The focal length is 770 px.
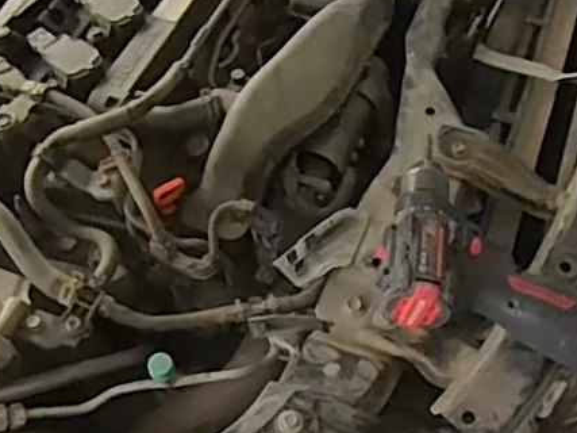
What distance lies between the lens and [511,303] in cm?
57.6

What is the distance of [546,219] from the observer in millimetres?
687

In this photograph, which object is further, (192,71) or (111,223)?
(192,71)

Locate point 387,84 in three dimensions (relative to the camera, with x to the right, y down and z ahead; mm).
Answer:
(111, -148, 866)

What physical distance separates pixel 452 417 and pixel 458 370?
0.044 m

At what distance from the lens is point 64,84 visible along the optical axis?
735mm

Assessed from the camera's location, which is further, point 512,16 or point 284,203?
point 512,16

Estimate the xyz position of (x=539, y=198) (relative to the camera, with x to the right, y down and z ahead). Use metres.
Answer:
(0.224, -0.016, 0.689)

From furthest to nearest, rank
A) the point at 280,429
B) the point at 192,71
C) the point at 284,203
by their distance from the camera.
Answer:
the point at 192,71, the point at 284,203, the point at 280,429

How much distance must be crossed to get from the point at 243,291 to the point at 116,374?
134 millimetres

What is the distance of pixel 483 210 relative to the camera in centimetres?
72.0

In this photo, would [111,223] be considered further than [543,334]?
Yes

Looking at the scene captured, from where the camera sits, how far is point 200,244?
0.673 m

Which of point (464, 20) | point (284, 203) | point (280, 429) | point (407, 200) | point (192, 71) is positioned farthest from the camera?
point (464, 20)

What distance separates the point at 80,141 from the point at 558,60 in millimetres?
520

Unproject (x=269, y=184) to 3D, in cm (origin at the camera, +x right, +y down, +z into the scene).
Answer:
(-1.7, -2.9, 71.0)

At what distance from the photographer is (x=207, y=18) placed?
0.794 m

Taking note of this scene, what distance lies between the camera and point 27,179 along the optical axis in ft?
2.171

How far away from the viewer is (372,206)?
0.671 meters

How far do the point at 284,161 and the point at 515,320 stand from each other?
0.259 m

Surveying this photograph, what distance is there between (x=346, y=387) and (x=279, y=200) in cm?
20.0

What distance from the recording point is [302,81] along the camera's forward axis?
0.740 meters

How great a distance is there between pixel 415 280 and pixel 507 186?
0.580 feet
